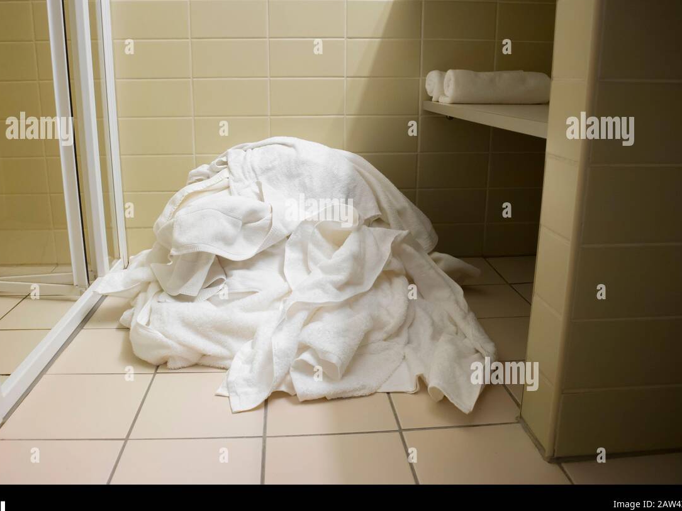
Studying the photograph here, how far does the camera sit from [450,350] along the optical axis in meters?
1.31

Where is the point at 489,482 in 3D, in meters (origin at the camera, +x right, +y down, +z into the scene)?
(0.25, 0.38, 1.01)

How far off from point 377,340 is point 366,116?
0.87 meters

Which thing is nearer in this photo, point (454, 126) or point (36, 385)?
point (36, 385)

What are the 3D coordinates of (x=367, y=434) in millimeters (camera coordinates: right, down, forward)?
(50, 336, 1135)

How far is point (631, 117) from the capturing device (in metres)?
0.92

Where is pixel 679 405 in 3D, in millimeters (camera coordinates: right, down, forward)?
(590, 262, 1071)

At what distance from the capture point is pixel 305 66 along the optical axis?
1.89 m

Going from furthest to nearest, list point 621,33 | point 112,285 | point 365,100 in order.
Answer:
point 365,100, point 112,285, point 621,33

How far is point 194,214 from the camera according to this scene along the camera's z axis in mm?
1522

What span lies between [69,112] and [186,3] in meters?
0.51

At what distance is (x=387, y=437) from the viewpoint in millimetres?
1125

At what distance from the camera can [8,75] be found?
1474mm

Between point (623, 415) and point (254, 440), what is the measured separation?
25.8 inches

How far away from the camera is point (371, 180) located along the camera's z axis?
1.76 meters

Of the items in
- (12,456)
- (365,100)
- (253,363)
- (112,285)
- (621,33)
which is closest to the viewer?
(621,33)

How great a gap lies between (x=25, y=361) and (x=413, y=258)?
967 mm

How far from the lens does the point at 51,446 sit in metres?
1.08

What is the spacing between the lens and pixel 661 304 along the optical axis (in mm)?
1011

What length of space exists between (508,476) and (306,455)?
345 mm

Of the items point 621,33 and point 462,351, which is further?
point 462,351

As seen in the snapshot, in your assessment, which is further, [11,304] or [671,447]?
[11,304]

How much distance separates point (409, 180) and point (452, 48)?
45cm
